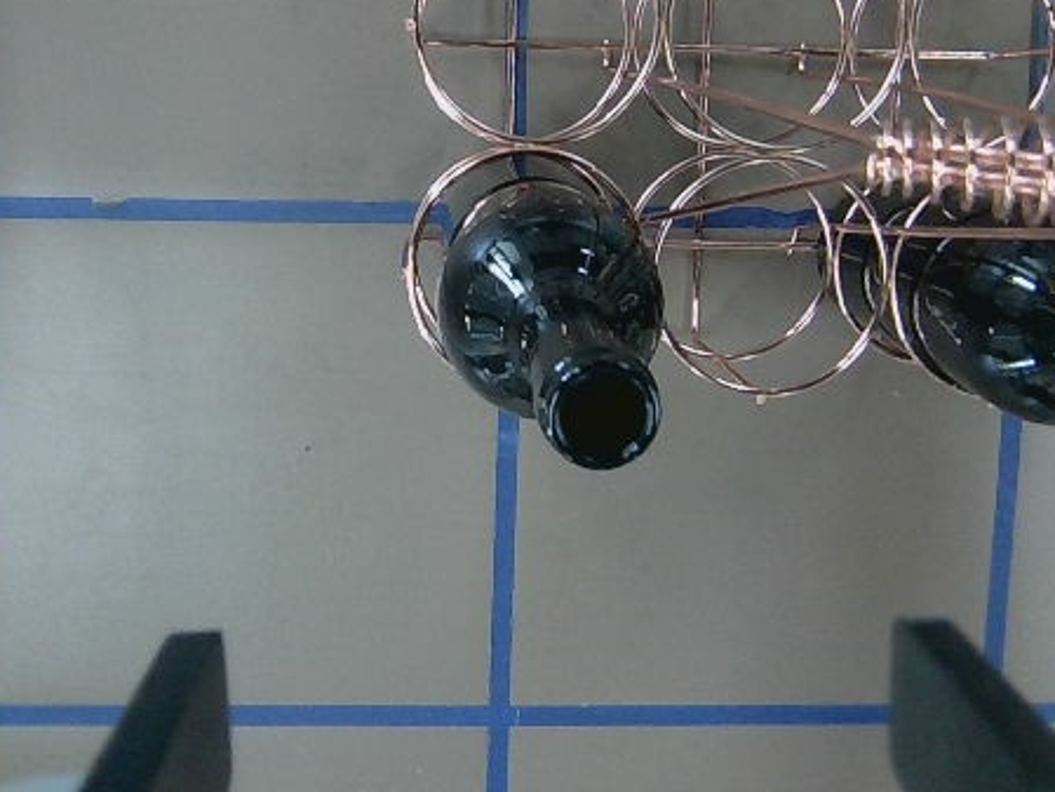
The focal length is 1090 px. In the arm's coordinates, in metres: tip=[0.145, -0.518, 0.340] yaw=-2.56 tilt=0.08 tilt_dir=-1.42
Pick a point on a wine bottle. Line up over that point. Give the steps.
Wine bottle: pixel (550, 294)
Where the gripper would land: (490, 412)
Offset right in the picture ≈ 0.018 m
Offset up in the picture ≈ 0.038 m
Picture right, in the arm's axes = (cos(yaw), sin(yaw)) = (cos(-2.56), sin(-2.56)) = (-0.836, -0.549)
Picture up, in the arm's axes = (-sin(yaw), cos(yaw)) = (0.549, -0.836)
Move = offset right × picture right + offset up × picture up = 0.018 × (-0.836, -0.549) + 0.038 × (0.549, -0.836) = (0.006, -0.042) m
Target = tip + move = (0.145, -0.518) + (0.006, -0.042) = (0.151, -0.560) m
Distance to move = √(0.006² + (-0.042)²) = 0.042 m
Lined up before the move (within 0.02 m)? 0.042 ≥ 0.02, so no
